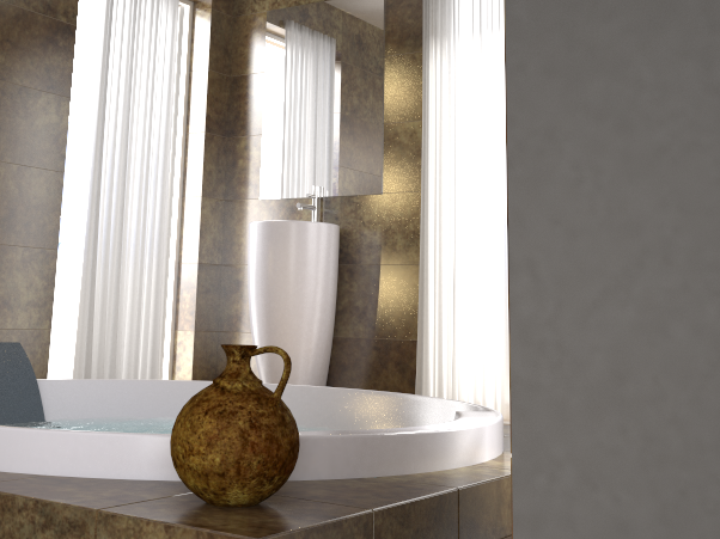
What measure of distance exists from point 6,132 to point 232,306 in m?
1.72

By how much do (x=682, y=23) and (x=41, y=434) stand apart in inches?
68.8

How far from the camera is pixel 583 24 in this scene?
0.75m

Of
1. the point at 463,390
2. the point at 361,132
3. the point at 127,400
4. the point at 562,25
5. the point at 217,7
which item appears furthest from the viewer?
the point at 217,7

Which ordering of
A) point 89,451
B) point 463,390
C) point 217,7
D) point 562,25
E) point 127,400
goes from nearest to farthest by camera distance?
point 562,25, point 89,451, point 127,400, point 463,390, point 217,7

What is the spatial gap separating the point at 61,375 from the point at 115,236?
126 cm

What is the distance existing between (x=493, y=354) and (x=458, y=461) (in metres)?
2.41

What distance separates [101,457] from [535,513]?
1528 millimetres

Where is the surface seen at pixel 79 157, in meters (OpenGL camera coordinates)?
(-1.63, 0.64, -5.93)

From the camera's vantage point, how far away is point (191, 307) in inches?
221

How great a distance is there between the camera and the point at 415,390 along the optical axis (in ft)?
16.6

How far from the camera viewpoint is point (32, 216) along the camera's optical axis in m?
4.61

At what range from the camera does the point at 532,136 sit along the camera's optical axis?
2.50ft

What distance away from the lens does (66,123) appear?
15.6 feet

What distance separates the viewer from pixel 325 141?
214 inches

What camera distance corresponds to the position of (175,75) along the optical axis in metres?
5.71

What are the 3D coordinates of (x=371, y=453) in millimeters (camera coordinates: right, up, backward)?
(21, -378, -2295)

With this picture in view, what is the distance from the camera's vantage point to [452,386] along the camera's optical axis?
4959 millimetres

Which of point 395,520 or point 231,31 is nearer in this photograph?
point 395,520

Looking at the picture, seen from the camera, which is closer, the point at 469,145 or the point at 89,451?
the point at 89,451

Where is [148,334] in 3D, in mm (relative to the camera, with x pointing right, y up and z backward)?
(-1054, -315, -5249)

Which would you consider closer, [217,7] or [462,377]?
[462,377]

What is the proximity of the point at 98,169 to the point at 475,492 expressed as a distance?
315 centimetres
